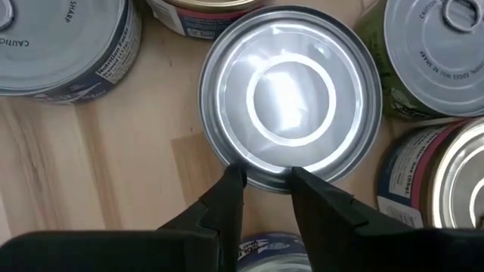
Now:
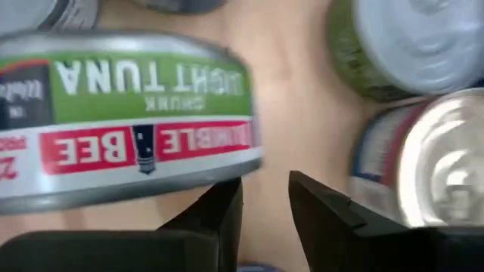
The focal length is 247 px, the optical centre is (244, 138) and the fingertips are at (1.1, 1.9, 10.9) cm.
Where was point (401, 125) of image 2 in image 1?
[433, 144]
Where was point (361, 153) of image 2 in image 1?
[389, 172]
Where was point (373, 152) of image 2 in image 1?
[401, 171]
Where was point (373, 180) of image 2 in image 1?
[400, 202]
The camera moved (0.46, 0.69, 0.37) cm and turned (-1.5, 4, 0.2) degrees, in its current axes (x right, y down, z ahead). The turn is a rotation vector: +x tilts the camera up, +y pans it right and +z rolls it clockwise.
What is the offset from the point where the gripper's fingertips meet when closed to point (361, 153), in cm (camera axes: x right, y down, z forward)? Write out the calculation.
In image 1: (389, 172)
Lens distortion: small
Corrected for the turn = (389, 172) rotated by (1.5, -4, -0.2) degrees = (366, 164)
Shift in y = 164 - 153 = 11 px
Pixels from centre = 164 - 138 = 26 px
Depth = (focal length * move down - pixels from centre * move ahead) / shift = (247 * 0.69 - 26 * 0.37) / 11 = (170.43 - 9.62) / 11 = 160.81 / 11 = 14.6 cm
Right of the camera = (x - centre x) * depth / focal length = (361 - 244) * 14.6 / 247 = 6.9 cm
Down from the camera = (y - centre y) * depth / focal length = (153 - 138) * 14.6 / 247 = 0.9 cm
Offset = (right, down, depth) - fingertips = (6.9, 0.9, 14.6) - (1.1, 1.9, 10.9) = (5.8, -1.0, 3.7) cm
Between the fingers? no
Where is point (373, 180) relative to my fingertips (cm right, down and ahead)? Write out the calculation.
In image 1: (400, 202)
Lens distortion: small
Corrected for the turn = (400, 202) rotated by (1.5, -4, -0.2) degrees = (376, 192)
Shift in y = 192 - 180 = 12 px
Pixels from centre = 192 - 138 = 54 px
Depth = (focal length * move down - pixels from centre * move ahead) / shift = (247 * 0.69 - 54 * 0.37) / 12 = (170.43 - 19.98) / 12 = 150.45 / 12 = 12.5 cm
Right of the camera = (x - centre x) * depth / focal length = (373 - 244) * 12.5 / 247 = 6.5 cm
Down from the camera = (y - centre y) * depth / focal length = (180 - 138) * 12.5 / 247 = 2.1 cm
Offset = (right, down, depth) - fingertips = (6.5, 2.1, 12.5) - (1.1, 1.9, 10.9) = (5.4, 0.2, 1.6) cm
Between the fingers? no
